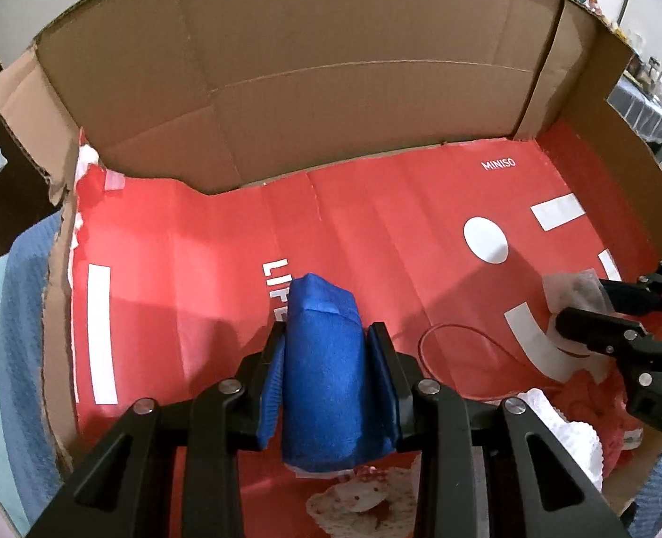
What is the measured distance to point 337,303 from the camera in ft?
0.38

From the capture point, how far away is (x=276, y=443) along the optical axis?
0.352 feet

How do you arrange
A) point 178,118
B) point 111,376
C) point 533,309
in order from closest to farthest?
point 111,376 → point 178,118 → point 533,309

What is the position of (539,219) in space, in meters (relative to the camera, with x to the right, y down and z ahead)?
(0.144, -0.033, 0.161)

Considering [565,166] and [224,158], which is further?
[565,166]

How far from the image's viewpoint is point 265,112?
126 mm

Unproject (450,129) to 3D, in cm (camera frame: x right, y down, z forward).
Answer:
(8.2, -9.4, 17.0)

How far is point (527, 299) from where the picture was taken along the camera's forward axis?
0.446 ft

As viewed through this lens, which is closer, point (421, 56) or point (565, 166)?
point (421, 56)

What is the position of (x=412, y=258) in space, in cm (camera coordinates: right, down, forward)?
(4.2, -0.5, 14.6)

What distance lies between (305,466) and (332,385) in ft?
0.11

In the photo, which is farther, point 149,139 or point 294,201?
point 294,201

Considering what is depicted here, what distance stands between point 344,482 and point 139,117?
0.594 ft

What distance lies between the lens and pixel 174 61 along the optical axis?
0.275ft

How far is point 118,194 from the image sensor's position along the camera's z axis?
0.11m

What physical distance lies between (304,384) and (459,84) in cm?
17.6

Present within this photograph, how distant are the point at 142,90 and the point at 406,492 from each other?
200 millimetres

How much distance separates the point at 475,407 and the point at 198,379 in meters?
0.10

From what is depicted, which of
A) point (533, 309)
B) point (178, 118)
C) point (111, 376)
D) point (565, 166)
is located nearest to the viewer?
point (111, 376)

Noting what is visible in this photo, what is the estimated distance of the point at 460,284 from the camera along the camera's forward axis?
14.0 centimetres

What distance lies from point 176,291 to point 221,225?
1.93 inches

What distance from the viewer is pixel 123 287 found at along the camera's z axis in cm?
10.3

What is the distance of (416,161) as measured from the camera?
0.17 m
